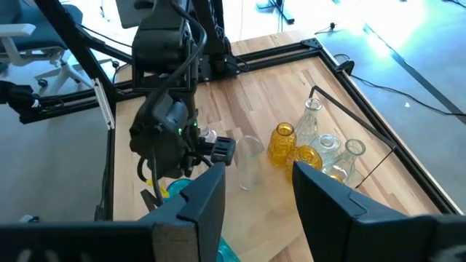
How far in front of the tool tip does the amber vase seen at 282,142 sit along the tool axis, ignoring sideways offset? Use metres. 0.362
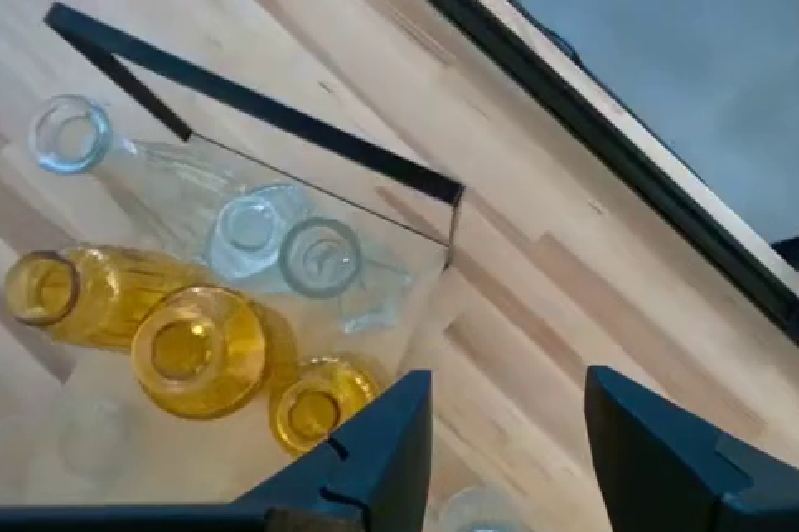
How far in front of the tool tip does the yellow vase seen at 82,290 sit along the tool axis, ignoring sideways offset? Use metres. 0.146
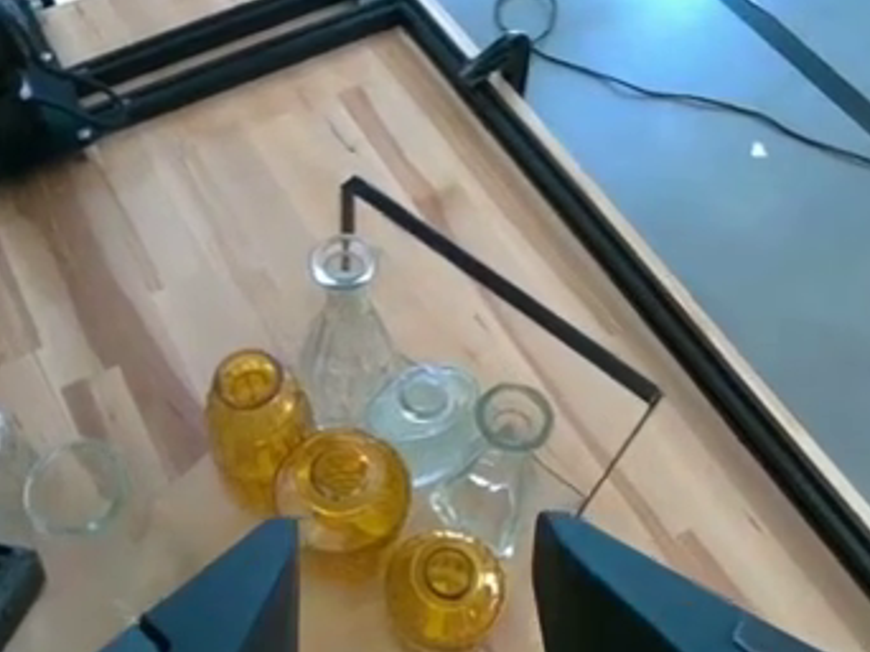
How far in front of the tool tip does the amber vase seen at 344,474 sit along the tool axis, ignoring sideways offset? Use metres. 0.285
